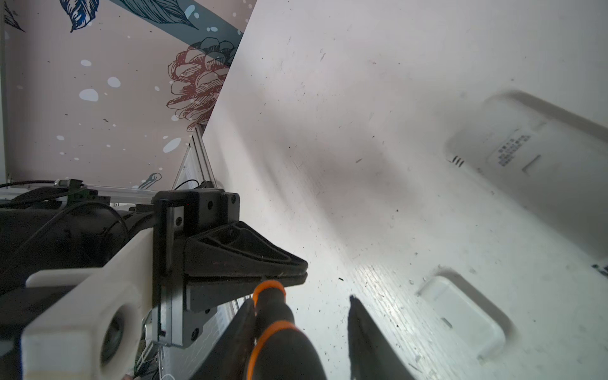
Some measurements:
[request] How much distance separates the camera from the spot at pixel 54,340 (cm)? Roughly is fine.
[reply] Roughly 7 cm from the viewpoint.
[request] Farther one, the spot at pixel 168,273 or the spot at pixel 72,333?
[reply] I think the spot at pixel 168,273.
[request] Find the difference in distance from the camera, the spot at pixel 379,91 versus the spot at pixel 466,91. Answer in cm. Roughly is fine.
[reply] Depth difference is 6 cm.
